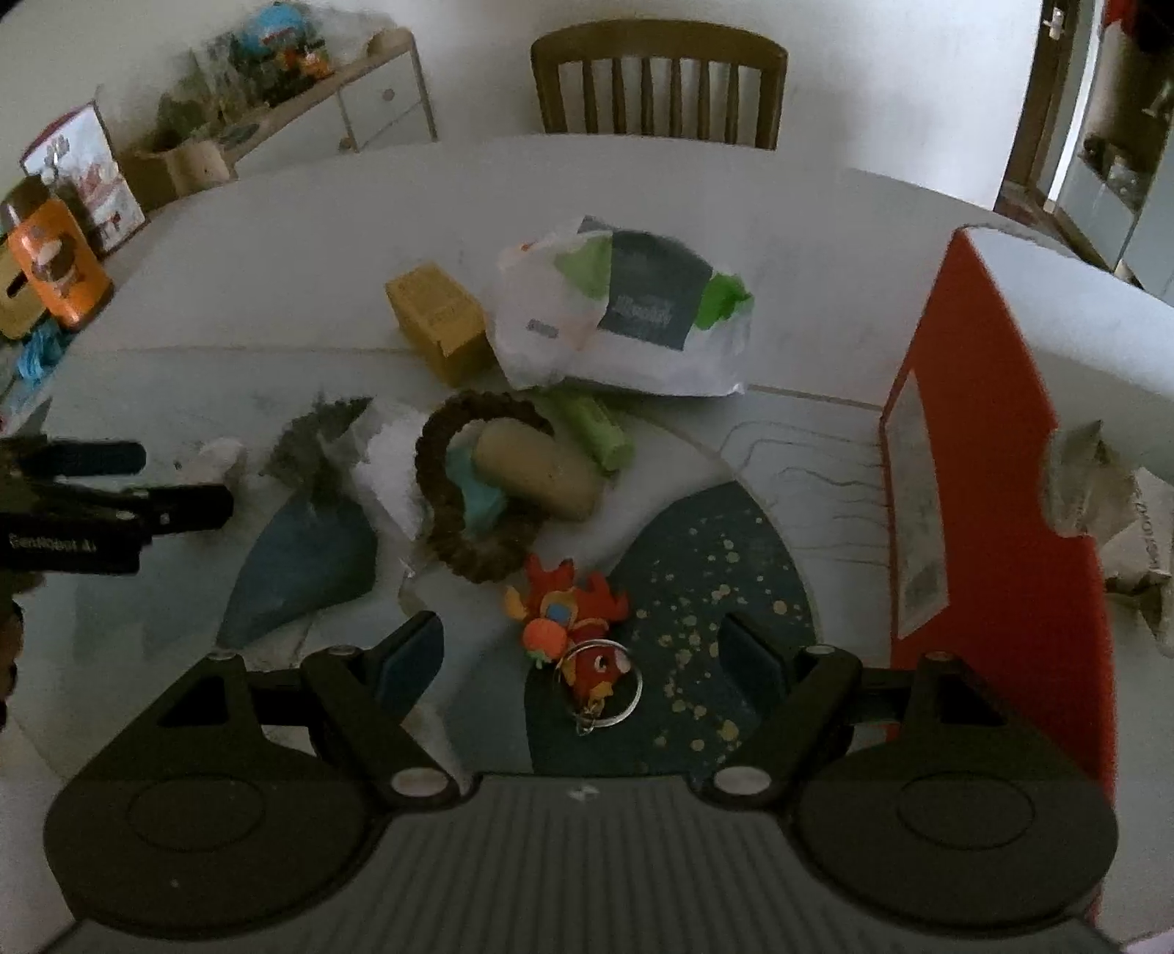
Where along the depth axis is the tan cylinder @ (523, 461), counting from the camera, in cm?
That's 19.4 cm.
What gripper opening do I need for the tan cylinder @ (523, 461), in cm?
It's about 2.5 cm across.
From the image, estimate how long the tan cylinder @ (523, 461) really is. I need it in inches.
Around 1.9 in, longest side.
